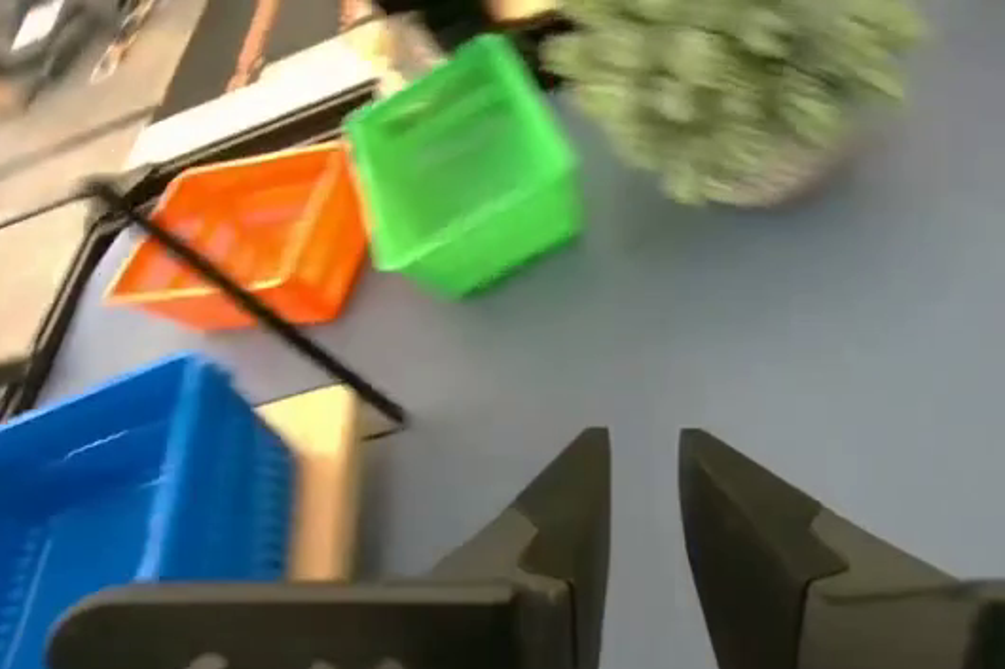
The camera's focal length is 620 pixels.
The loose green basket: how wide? 11.7cm
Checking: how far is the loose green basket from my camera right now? 41.1cm
